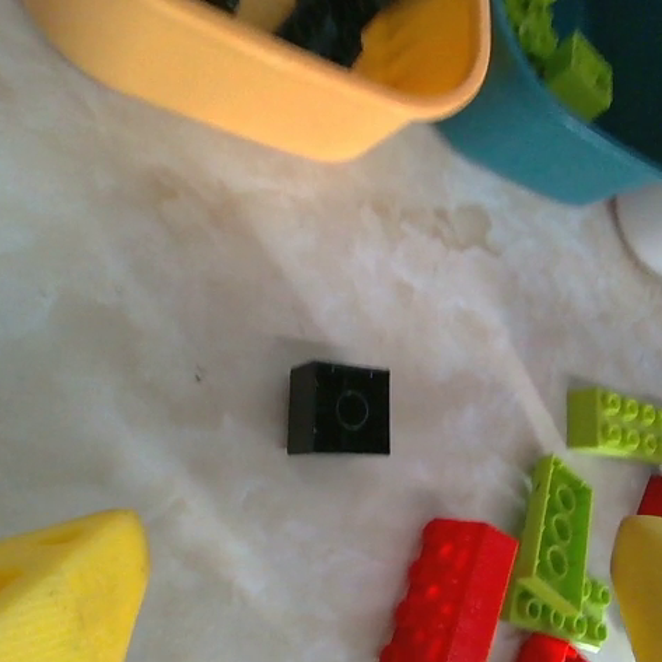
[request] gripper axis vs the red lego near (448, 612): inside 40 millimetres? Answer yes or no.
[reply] no
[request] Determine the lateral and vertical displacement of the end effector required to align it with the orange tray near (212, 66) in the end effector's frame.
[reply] Left by 5.0 centimetres; up by 7.4 centimetres.
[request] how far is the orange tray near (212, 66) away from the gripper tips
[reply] 14.3 centimetres.
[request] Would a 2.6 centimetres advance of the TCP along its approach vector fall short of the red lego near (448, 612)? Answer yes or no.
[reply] yes
